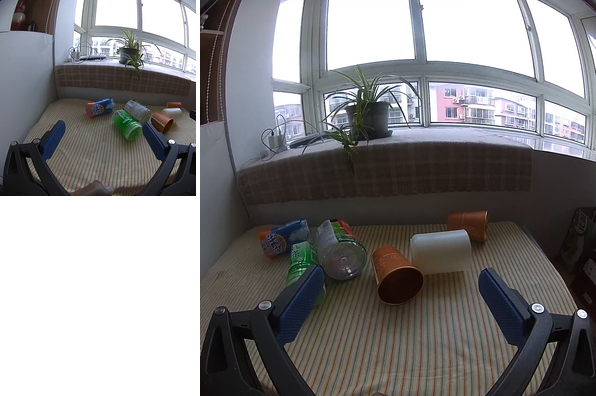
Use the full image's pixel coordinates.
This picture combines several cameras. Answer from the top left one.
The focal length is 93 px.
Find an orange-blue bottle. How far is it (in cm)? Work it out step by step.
Position in the image: (99, 107)
Endpoints: (85, 110), (114, 102)
Size in pixels = sqrt((114 - 85)**2 + (110 - 102)**2) = 30 px
True size ~ 13.4 cm
Depth = focal length * true size / size in pixels = 93 * 13.4 / 30 = 41.5 cm
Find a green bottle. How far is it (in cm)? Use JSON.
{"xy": [127, 126], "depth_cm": 28.0}
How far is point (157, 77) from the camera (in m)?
0.477
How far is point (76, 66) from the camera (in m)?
0.498
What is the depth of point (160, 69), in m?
0.581
